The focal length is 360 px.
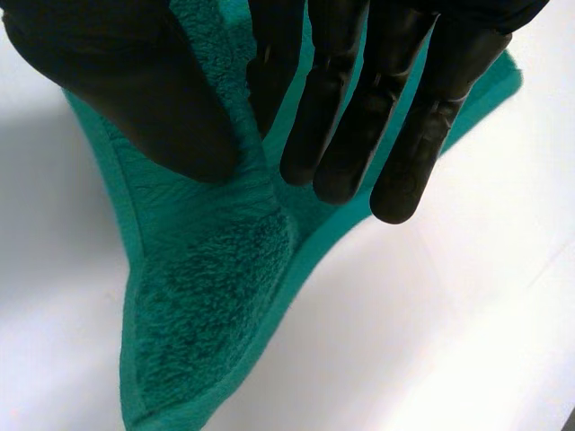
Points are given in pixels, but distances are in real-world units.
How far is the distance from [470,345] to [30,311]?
296 mm

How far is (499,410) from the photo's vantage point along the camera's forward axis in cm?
28.8

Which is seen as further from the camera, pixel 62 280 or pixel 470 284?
pixel 470 284

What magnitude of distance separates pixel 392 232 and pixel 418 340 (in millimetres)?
84

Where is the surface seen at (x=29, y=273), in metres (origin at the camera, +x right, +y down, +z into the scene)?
(-0.125, 0.030, 0.172)

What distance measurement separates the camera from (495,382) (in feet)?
0.942

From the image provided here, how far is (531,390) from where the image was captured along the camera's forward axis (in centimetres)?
30.4

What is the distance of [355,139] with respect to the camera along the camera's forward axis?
0.124 meters

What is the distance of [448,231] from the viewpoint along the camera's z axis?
270 millimetres

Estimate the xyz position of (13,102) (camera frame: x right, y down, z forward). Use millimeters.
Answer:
(-130, -53, 168)

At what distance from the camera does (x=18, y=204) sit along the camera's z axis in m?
0.170

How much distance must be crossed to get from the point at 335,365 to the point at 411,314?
66 mm

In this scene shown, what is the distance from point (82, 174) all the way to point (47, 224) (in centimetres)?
3.0

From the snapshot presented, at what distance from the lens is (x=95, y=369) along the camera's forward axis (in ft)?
0.605

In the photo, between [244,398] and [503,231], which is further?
[503,231]

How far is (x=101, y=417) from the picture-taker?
0.186 meters

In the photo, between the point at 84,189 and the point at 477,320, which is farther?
the point at 477,320
